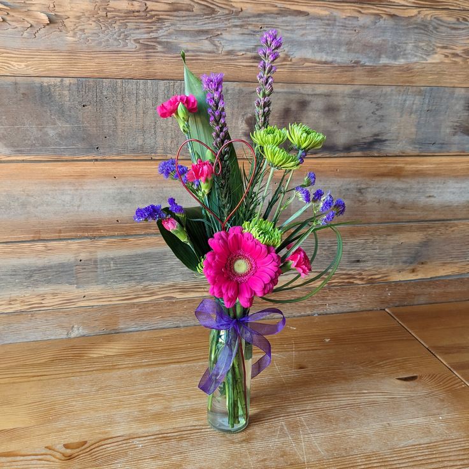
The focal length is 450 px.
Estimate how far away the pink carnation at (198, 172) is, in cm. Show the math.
Opposite edges: (187, 173), (213, 173)
True size ~ 3.3 cm
Size in the image = 213 - 187 = 26 px
Distance = focal length * true size / size in the image = 450 * 3.3 / 26 = 57.1 cm
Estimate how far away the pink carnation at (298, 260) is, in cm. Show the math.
Opposite edges: (292, 252), (309, 272)
True size ~ 3.5 cm
Size in the image = sqrt((309 - 292)**2 + (272 - 252)**2) = 26 px
Distance = focal length * true size / size in the image = 450 * 3.5 / 26 = 60.6 cm
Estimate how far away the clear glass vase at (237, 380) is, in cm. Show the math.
Opposite edges: (225, 332), (219, 431)
True size ~ 15.6 cm
Size in the image = sqrt((225 - 219)**2 + (431 - 332)**2) = 99 px
Distance = focal length * true size / size in the image = 450 * 15.6 / 99 = 70.9 cm
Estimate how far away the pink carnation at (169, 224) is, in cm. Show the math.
Opposite edges: (161, 224), (178, 224)
True size ~ 2.1 cm
Size in the image = 178 - 161 = 17 px
Distance = focal length * true size / size in the image = 450 * 2.1 / 17 = 55.6 cm
